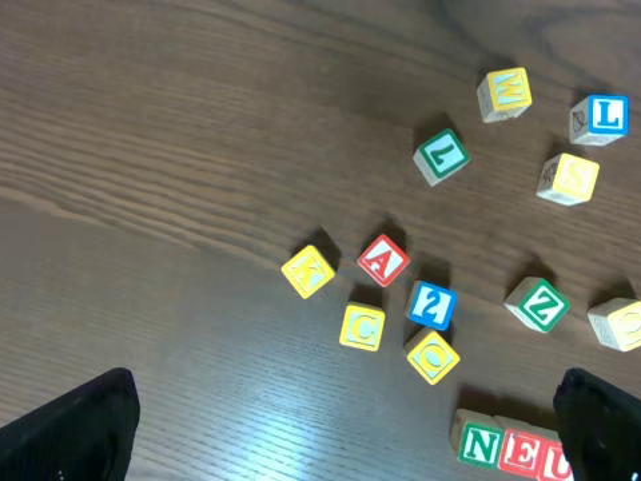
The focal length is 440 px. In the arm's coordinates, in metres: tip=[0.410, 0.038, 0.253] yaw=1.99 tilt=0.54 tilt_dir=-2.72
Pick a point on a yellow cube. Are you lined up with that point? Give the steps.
Yellow cube: pixel (307, 271)
Spot straight below the gripper: (342, 309)
Error right in the image ≈ -0.026 m
Error up in the image ≈ 0.030 m
Image right, in the arm's axes = (cos(yaw), sin(yaw)) = (cos(1.99), sin(1.99)) = (-0.407, 0.913)
Image up, in the arm's axes = (-sin(yaw), cos(yaw)) = (-0.913, -0.407)
Move = error right × image right + error up × image up = -0.026 × (-0.407, 0.913) + 0.030 × (-0.913, -0.407) = (-0.017, -0.036) m
Target = tip + move = (0.410, 0.038) + (-0.017, -0.036) = (0.393, 0.002) m
Distance to move = √((-0.017)² + (-0.036)²) = 0.040 m
Lined up (within 0.02 m)? 0.040 ≥ 0.02, so no
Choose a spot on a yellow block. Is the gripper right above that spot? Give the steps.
Yellow block: pixel (363, 318)
Spot straight below the gripper: (342, 309)
Error right in the image ≈ 0.017 m
Error up in the image ≈ -0.004 m
Image right, in the arm's axes = (cos(yaw), sin(yaw)) = (cos(1.99), sin(1.99)) = (-0.407, 0.913)
Image up, in the arm's axes = (-sin(yaw), cos(yaw)) = (-0.913, -0.407)
Move = error right × image right + error up × image up = 0.017 × (-0.407, 0.913) + (-0.004) × (-0.913, -0.407) = (-0.003, 0.017) m
Target = tip + move = (0.410, 0.038) + (-0.003, 0.017) = (0.407, 0.055) m
Distance to move = √((-0.003)² + 0.017²) = 0.017 m
Lined up (within 0.02 m)? 0.017 < 0.02, so yes
